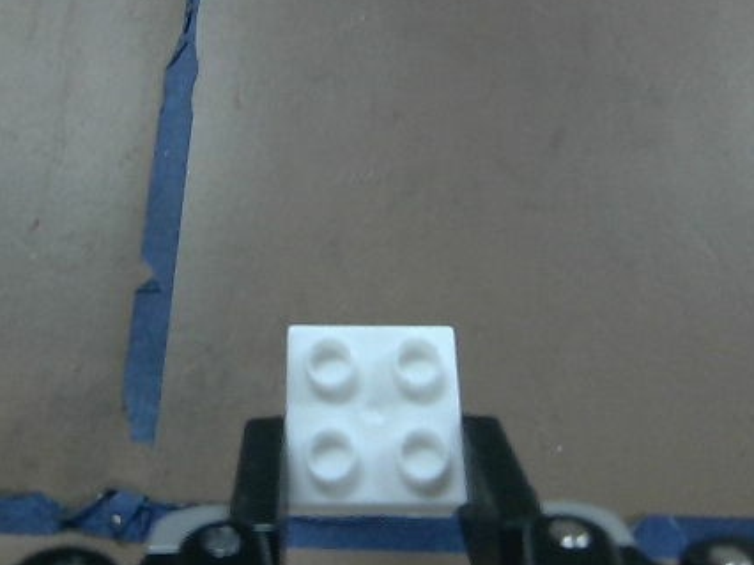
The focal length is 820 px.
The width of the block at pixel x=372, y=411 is 3.1 centimeters.
